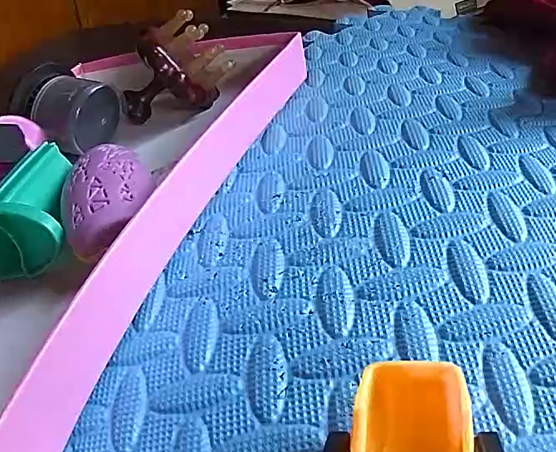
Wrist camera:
**Question:** Find the distance between the point at (x=47, y=297) and the camera. (Unit: centimeters) Roughly is fine. Answer in JSON.
**Answer:** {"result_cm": 20}

**Question:** Answer this for the image: the point at (x=336, y=352) closer to the camera than the point at (x=425, y=189)? Answer in JSON.
**Answer:** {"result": true}

**Question:** How far does the camera sit from the point at (x=496, y=8), in centimeters? Roughly is fine. Answer in JSON.
**Answer:** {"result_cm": 37}

**Question:** How far do you reckon the point at (x=496, y=8) is from the point at (x=47, y=297), in centimeters? Roughly is fine. Answer in JSON.
**Answer:** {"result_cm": 39}

**Question:** Estimate depth: the point at (x=306, y=231). (Unit: centimeters) Roughly is fine. Answer in JSON.
**Answer:** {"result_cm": 20}

**Question:** Estimate how far from the lens the point at (x=183, y=330) is. (Unit: centimeters) Roughly is fine. Answer in JSON.
**Answer:** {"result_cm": 17}

**Question:** Give me the range from the camera to the point at (x=484, y=351). (Unit: centimeters) Roughly is fine. Answer in JSON.
**Answer:** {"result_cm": 14}

